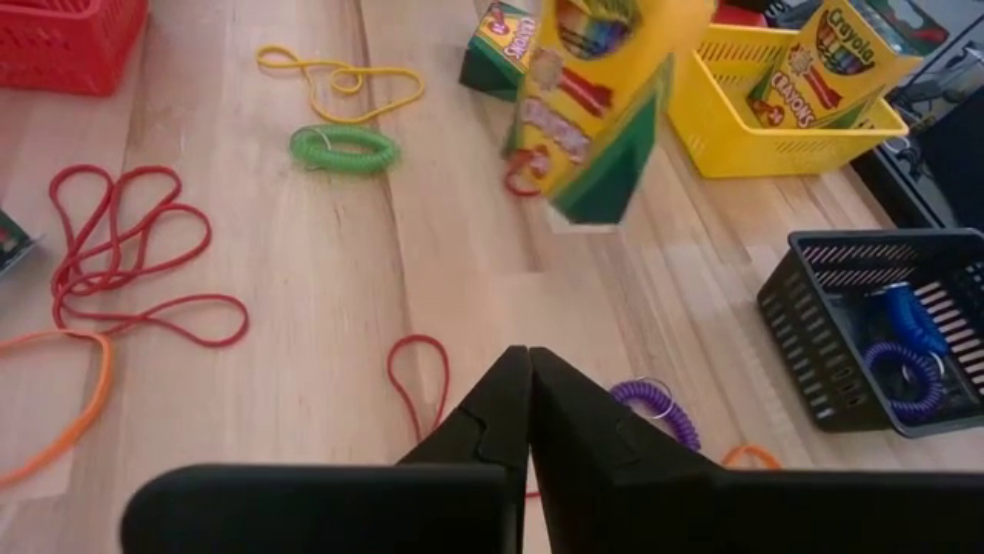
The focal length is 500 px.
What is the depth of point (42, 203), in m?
0.241
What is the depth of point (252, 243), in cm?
25.6
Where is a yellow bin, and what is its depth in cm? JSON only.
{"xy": [735, 148], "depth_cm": 32.8}
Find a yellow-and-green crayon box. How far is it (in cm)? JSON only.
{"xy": [866, 39], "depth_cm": 33.1}
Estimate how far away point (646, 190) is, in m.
0.345
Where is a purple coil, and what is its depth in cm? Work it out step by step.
Location: (640, 391)
Endpoints: (621, 383), (696, 433)
Apparent size = √((696 − 621)² + (433 − 383)²) = 90 px
Actual size ≈ 4.5 cm
Distance = focal length × actual size ÷ apparent size = 500 × 4.5 ÷ 90 = 25.0 cm
